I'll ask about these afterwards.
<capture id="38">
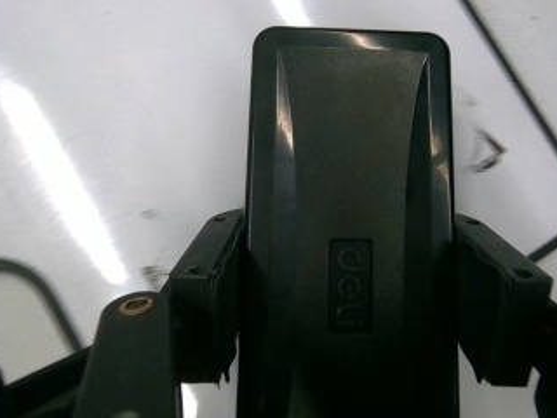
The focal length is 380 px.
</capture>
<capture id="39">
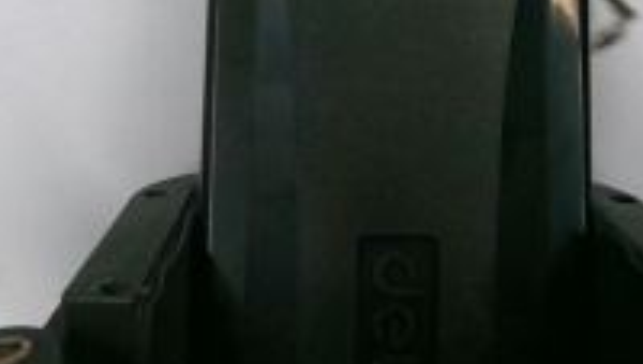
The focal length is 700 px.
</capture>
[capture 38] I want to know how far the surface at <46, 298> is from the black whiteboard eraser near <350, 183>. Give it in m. 0.094
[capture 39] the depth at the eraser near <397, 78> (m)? 0.078
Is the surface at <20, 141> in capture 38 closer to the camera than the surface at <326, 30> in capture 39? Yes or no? no
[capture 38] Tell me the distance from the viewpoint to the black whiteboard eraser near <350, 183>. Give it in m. 0.076
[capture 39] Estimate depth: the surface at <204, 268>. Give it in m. 0.079
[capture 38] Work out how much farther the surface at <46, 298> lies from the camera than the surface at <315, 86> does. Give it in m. 0.032
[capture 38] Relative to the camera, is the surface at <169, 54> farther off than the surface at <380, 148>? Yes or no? yes
